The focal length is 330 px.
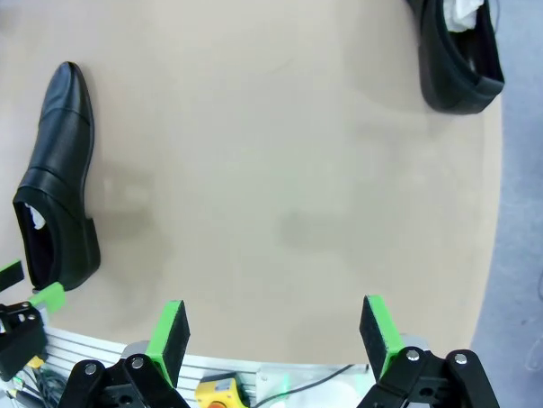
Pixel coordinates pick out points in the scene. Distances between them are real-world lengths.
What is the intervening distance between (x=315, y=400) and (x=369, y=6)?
566mm

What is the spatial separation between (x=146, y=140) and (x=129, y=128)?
1.11 inches

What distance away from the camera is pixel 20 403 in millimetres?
589

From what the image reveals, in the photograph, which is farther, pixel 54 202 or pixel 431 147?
pixel 431 147

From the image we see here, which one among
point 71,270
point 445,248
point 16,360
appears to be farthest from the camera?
point 445,248

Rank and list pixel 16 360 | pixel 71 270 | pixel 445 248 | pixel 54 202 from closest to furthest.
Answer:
pixel 16 360 < pixel 54 202 < pixel 71 270 < pixel 445 248

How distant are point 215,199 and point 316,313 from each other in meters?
0.172

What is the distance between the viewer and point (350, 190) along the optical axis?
0.334 m

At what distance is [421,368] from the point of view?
0.086 metres

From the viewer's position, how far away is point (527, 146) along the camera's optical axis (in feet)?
3.593

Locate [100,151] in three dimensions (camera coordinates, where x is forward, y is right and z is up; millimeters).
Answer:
(354, -206, 64)

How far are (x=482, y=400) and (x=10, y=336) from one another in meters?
0.274

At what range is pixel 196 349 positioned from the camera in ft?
1.253

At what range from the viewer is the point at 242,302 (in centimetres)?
36.4

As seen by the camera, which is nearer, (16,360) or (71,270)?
(16,360)

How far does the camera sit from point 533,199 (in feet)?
3.688

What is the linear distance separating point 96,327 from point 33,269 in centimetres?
14.2

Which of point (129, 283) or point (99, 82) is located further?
point (129, 283)

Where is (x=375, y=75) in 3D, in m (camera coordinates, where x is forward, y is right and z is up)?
(0.313, 0.109, 0.135)

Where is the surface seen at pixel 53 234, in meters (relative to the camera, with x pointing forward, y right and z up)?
(0.285, -0.225, -0.030)

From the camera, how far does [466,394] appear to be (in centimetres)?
7.1

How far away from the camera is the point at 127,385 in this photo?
0.084 metres

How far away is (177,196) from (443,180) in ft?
0.964
